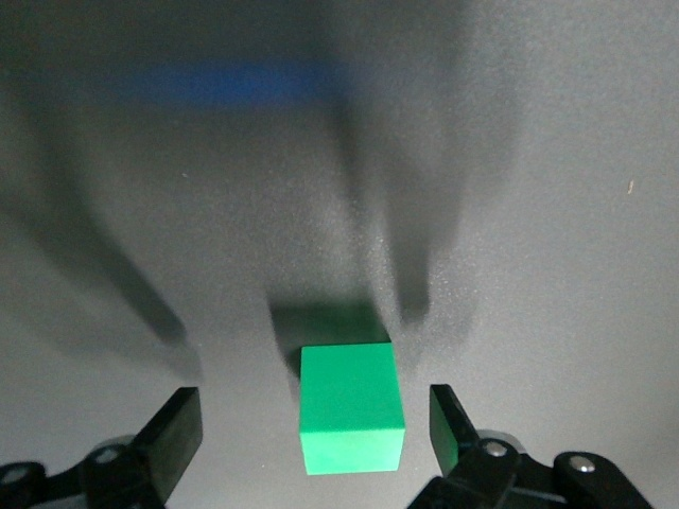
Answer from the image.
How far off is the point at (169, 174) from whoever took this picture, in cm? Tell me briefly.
I'd say 10.0 cm.
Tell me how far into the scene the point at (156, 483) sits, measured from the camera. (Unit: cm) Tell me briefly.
Estimated at 11.6 cm.
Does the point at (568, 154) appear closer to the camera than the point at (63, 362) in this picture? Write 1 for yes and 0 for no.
1
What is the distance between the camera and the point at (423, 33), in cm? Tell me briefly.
Around 8.1 cm.
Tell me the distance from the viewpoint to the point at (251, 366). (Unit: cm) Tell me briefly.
Around 15.7 cm.
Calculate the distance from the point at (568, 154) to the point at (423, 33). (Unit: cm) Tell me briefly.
It's about 4.8 cm.
